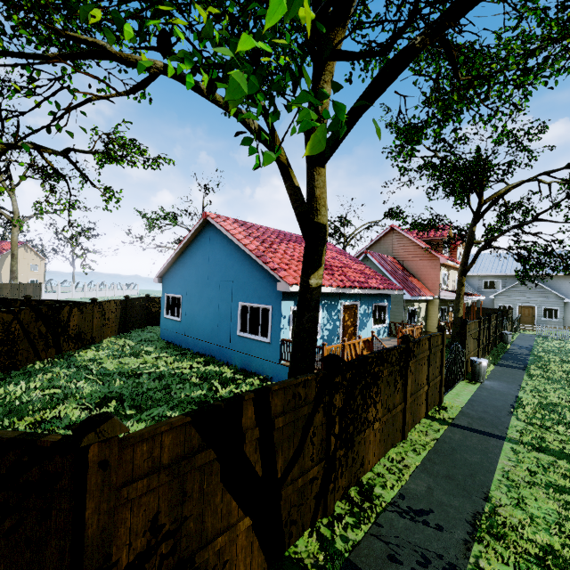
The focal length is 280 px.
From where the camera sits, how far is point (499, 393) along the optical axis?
11008mm

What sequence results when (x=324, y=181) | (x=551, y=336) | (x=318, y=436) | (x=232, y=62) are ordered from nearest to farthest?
1. (x=232, y=62)
2. (x=318, y=436)
3. (x=324, y=181)
4. (x=551, y=336)

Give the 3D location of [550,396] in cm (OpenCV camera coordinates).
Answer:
(1010, 425, 1083)

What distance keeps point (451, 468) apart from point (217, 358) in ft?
31.9

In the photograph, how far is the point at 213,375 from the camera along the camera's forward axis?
36.0 feet

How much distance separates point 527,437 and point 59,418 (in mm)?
12358

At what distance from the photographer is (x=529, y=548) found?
4.28 m

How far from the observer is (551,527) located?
474cm

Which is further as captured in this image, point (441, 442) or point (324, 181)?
point (441, 442)

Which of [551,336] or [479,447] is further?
[551,336]

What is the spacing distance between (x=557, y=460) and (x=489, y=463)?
183cm

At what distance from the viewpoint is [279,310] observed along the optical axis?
10.6m

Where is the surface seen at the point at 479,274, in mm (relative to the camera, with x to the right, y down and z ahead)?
(25691, -1352, 37625)

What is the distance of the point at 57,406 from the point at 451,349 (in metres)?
12.8

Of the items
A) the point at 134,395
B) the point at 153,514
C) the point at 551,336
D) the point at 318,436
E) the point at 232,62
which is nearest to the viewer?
the point at 232,62

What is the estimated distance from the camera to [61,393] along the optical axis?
8.70 meters

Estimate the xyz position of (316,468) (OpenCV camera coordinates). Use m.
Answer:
(0.49, 2.84, 4.40)

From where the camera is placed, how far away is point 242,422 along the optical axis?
3.33m

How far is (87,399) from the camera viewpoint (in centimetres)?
827

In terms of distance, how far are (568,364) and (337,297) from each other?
1489 centimetres

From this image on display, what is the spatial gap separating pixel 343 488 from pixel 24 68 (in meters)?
8.65

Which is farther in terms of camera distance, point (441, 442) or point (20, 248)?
point (20, 248)

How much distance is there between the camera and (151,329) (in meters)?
20.5
